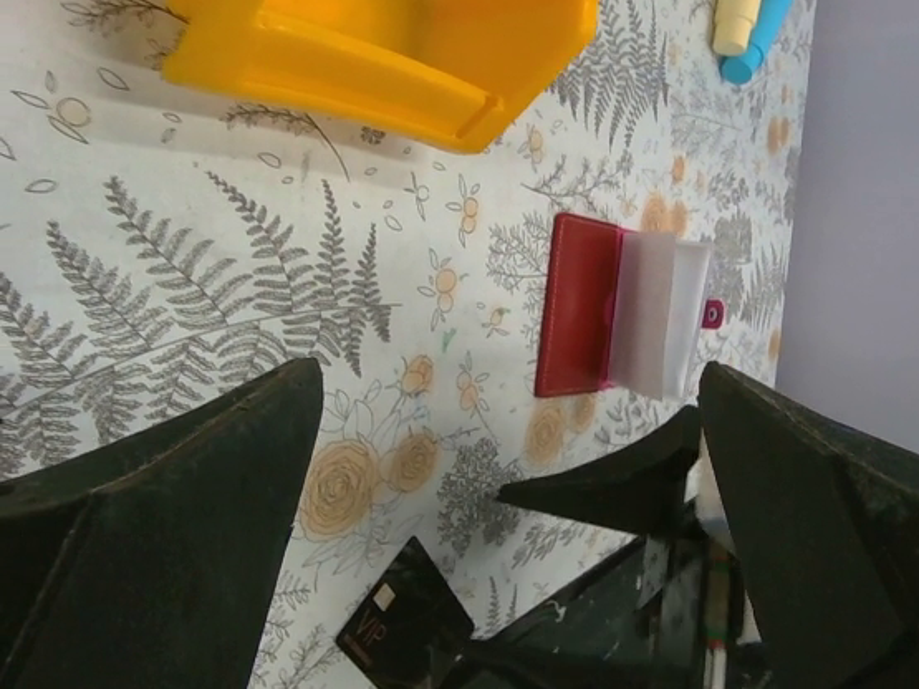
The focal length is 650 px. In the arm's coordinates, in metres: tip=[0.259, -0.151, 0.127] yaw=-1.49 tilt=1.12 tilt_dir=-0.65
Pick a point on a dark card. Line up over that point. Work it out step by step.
Dark card: pixel (409, 630)
Going straight down, the gripper lands at: (233, 321)
Offset right in the image ≈ 0.079 m
Offset up in the image ≈ -0.157 m
Image right, in the arm's axes = (cos(yaw), sin(yaw)) = (cos(-1.49), sin(-1.49)) = (0.081, -0.997)
Image up, in the arm's axes = (-sin(yaw), cos(yaw)) = (0.997, 0.081)
Move = offset right × image right + offset up × image up = 0.079 × (0.081, -0.997) + (-0.157) × (0.997, 0.081) = (-0.150, -0.091) m
Goal = tip + move = (0.259, -0.151) + (-0.150, -0.091) = (0.109, -0.242) m
Length of the move = √((-0.150)² + (-0.091)²) = 0.175 m
Already lined up (within 0.02 m)? 0.175 ≥ 0.02, so no
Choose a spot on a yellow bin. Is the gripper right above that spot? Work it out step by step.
Yellow bin: pixel (421, 17)
Going straight down, the gripper lands at: (233, 321)
Offset right in the image ≈ 0.080 m
Offset up in the image ≈ 0.113 m
Image right, in the arm's axes = (cos(yaw), sin(yaw)) = (cos(-1.49), sin(-1.49)) = (0.081, -0.997)
Image up, in the arm's axes = (-sin(yaw), cos(yaw)) = (0.997, 0.081)
Move = offset right × image right + offset up × image up = 0.080 × (0.081, -0.997) + 0.113 × (0.997, 0.081) = (0.119, -0.071) m
Goal = tip + move = (0.259, -0.151) + (0.119, -0.071) = (0.378, -0.222) m
Length of the move = √(0.119² + (-0.071)²) = 0.139 m
Lined up (within 0.02 m)? 0.139 ≥ 0.02, so no
